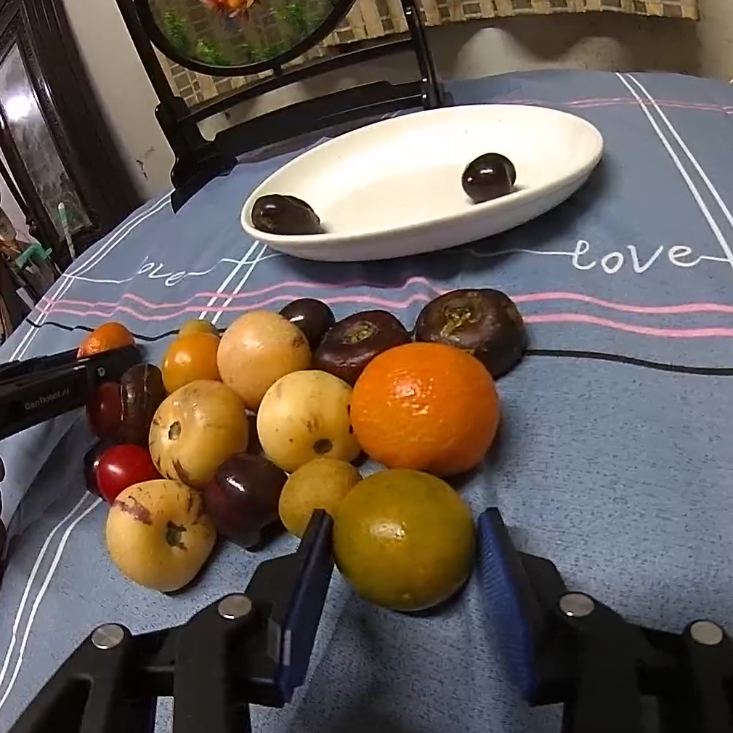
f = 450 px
farther of the white oval dish at column 383, row 151 and the large orange at column 425, row 410: the white oval dish
the green-yellow citrus at column 403, row 537 depth (from camera): 4.0 in
gripper opening for the green-yellow citrus at column 403, row 537: 1.4 in
